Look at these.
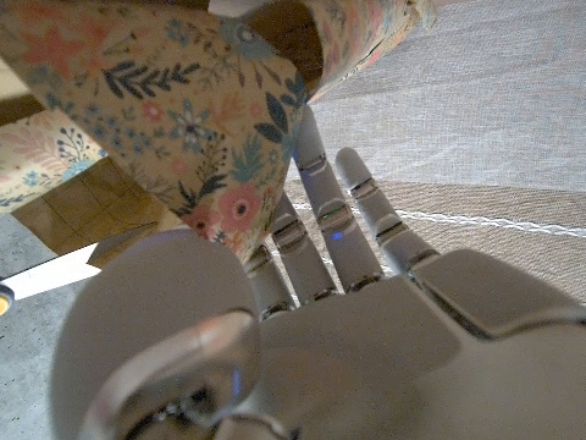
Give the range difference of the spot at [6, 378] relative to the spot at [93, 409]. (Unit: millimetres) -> Just about 655 mm.
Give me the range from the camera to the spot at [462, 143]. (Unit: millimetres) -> About 421 mm from the camera.
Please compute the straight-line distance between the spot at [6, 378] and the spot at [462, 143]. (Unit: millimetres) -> approx 1158 mm
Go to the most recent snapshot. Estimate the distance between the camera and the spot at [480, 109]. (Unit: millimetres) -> It's about 400 mm away.
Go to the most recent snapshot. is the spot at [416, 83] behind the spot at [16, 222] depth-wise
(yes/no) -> no
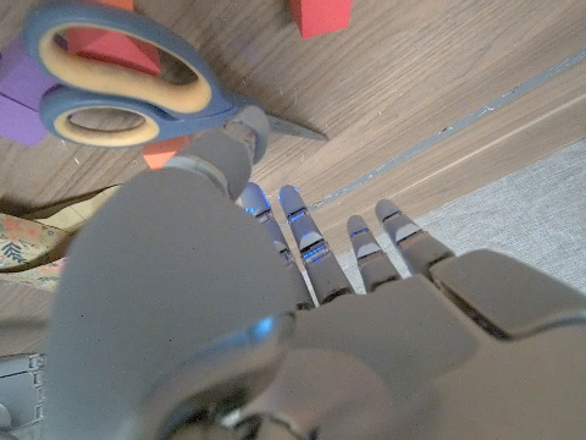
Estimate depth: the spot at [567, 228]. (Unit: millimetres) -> Estimated at 428 mm.
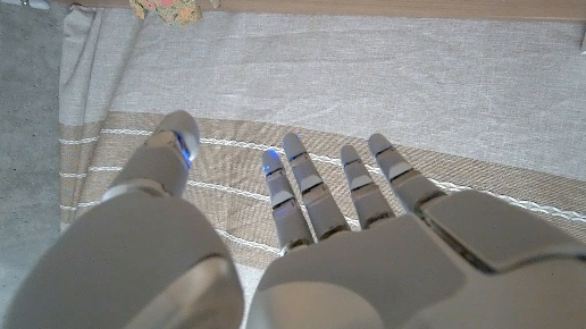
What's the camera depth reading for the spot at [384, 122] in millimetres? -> About 497 mm from the camera.
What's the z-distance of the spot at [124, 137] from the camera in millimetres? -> The camera is 788 mm from the spot at [124, 137].
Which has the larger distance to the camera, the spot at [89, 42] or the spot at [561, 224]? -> The spot at [89, 42] lies farther out.
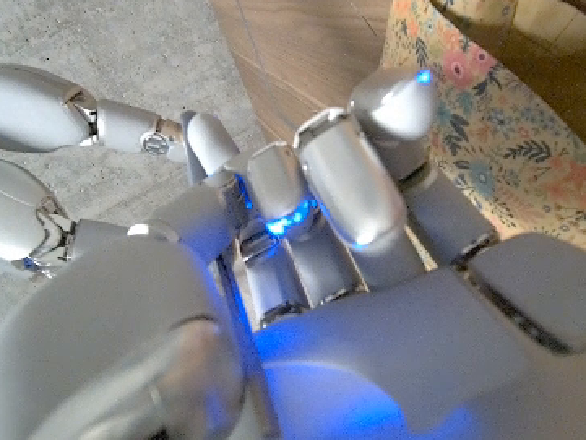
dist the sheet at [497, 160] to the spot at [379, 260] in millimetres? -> ~123 mm
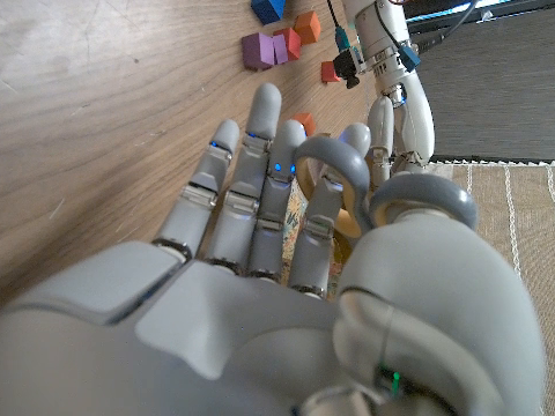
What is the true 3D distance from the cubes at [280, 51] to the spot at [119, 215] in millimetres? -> About 244 mm.
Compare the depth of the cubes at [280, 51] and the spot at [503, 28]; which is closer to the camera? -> Going with the cubes at [280, 51].
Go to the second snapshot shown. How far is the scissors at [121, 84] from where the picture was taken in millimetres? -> It's roughly 130 mm from the lens.
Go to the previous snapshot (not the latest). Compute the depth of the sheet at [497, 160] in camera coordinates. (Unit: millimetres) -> The camera is 172 mm from the sheet at [497, 160].
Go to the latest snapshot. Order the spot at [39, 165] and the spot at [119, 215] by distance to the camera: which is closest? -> The spot at [39, 165] is closer to the camera.
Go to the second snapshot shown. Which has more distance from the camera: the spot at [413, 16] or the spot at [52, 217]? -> The spot at [52, 217] is further away.
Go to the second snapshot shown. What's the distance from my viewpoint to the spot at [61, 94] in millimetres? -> 132 mm, roughly.
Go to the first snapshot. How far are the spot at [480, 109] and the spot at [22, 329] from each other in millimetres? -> 1126 mm
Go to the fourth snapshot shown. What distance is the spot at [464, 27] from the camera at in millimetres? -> Approximately 167 mm.
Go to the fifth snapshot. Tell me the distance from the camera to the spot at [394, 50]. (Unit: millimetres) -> I'd estimate 295 mm.
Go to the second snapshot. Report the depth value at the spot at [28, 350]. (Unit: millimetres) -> Maybe 560 mm.
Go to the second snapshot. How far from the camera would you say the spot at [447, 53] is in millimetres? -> Looks like 216 mm.
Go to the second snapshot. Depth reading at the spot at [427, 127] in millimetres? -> It's 298 mm away.
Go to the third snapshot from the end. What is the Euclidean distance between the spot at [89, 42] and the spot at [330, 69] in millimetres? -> About 824 mm apart.
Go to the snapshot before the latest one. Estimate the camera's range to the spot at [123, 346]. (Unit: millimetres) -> That's 51 mm.
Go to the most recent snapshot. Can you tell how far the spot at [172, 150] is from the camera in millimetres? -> About 244 mm from the camera.
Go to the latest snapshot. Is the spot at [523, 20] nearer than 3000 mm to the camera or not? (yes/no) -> yes
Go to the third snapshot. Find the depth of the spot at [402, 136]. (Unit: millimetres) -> Somewhere near 483 mm.
